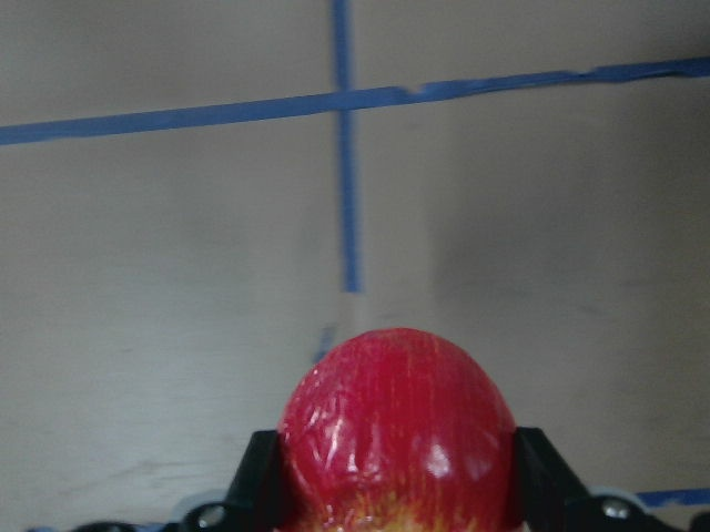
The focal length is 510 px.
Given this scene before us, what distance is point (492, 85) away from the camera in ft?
0.893

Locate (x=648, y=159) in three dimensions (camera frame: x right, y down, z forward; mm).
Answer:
(153, -55, 274)

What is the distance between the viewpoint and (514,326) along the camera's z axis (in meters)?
0.286

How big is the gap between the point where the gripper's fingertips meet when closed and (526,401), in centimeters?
15.6

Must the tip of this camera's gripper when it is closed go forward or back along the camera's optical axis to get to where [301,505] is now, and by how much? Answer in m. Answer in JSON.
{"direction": "back", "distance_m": 0.024}

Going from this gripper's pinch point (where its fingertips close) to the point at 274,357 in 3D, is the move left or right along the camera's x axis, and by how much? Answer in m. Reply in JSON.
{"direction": "left", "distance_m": 0.061}

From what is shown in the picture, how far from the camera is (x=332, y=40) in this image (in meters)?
0.272

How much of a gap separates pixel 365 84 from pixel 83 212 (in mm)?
172

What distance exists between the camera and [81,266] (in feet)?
0.955

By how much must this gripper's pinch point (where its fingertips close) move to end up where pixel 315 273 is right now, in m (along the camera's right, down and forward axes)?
(-0.037, -0.054, 0.127)

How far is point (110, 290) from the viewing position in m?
0.292

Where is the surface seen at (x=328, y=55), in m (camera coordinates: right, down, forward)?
(-0.018, -0.110, 0.273)

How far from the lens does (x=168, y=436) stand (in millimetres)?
301

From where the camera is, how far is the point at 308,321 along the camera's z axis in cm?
29.0

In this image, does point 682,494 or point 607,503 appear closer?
point 607,503

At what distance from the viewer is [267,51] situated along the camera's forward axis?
27.4 centimetres

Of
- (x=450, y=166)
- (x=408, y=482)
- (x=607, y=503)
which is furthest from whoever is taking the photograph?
(x=450, y=166)

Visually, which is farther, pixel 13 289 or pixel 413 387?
pixel 13 289

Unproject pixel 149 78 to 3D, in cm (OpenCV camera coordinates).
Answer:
(-11.6, -10.0, 27.8)

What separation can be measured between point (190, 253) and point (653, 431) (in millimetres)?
281

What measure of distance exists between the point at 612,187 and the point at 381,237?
5.03 inches

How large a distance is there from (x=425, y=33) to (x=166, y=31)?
0.139 meters

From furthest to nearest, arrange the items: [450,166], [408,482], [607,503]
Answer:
[450,166] → [408,482] → [607,503]

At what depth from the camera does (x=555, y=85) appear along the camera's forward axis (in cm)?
27.1

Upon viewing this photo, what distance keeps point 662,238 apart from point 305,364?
0.209 meters

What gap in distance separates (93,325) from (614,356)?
296 millimetres

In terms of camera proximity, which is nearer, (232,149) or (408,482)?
(408,482)
